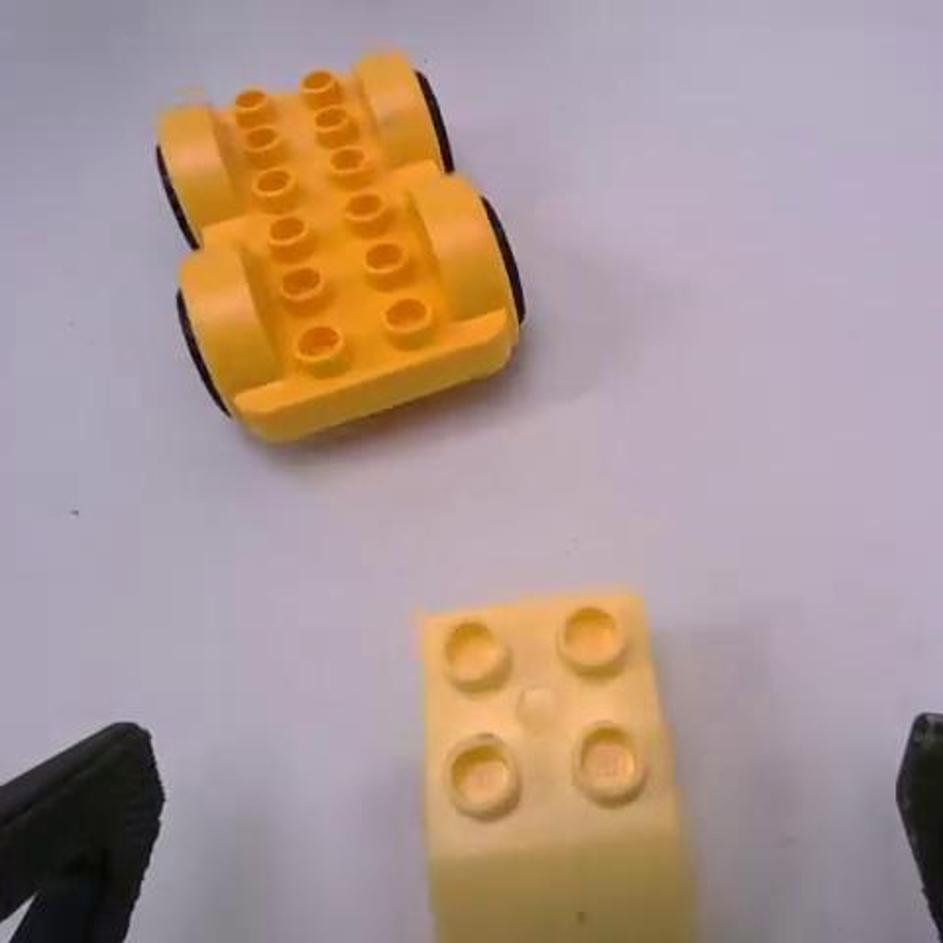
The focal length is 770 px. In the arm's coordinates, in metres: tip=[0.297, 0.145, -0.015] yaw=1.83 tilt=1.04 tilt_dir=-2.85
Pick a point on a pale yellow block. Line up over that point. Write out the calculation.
Pale yellow block: pixel (549, 710)
Where the gripper would land: (526, 763)
Error right in the image ≈ 0.003 m
Error up in the image ≈ 0.006 m
Image right, in the arm's axes = (cos(yaw), sin(yaw)) = (cos(1.83), sin(1.83)) = (-0.256, 0.967)
Image up, in the arm's axes = (-sin(yaw), cos(yaw)) = (-0.967, -0.256)
Move = error right × image right + error up × image up = 0.003 × (-0.256, 0.967) + 0.006 × (-0.967, -0.256) = (-0.007, 0.001) m
Target = tip + move = (0.297, 0.145) + (-0.007, 0.001) = (0.290, 0.146) m
Length of the move = √((-0.007)² + 0.001²) = 0.007 m
Lined up already (within 0.02 m)? 0.007 < 0.02, so yes
